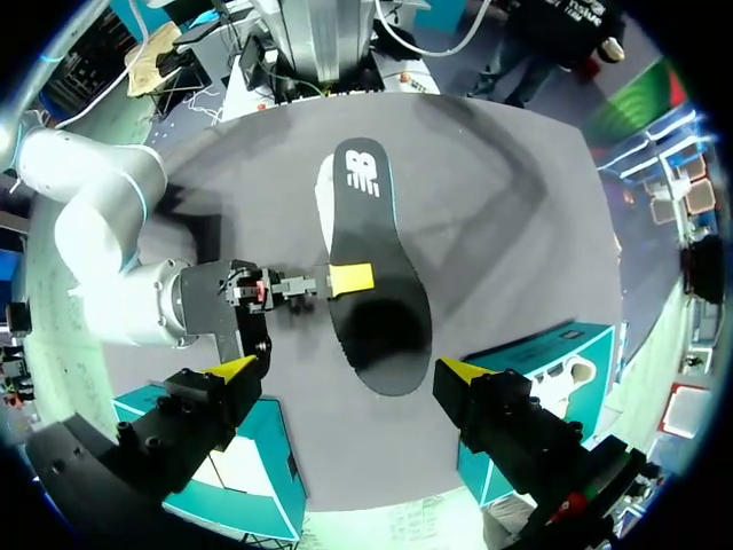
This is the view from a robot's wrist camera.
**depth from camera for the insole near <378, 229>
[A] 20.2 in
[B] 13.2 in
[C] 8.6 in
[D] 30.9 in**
C

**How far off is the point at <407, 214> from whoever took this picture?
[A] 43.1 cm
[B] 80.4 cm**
A

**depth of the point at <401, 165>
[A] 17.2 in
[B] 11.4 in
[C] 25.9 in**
A

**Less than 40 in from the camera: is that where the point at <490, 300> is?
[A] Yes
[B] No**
A

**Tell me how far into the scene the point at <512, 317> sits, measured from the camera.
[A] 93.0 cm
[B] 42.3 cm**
B

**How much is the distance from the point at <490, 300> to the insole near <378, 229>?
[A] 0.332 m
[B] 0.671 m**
A

